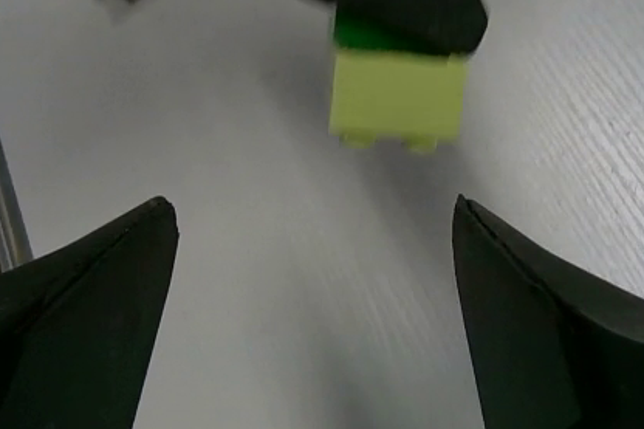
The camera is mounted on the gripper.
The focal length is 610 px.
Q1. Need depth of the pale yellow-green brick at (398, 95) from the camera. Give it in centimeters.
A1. 14.9 cm

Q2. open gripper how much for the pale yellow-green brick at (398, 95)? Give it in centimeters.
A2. 2.1 cm

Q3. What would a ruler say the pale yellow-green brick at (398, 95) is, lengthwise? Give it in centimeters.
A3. 3.1 cm

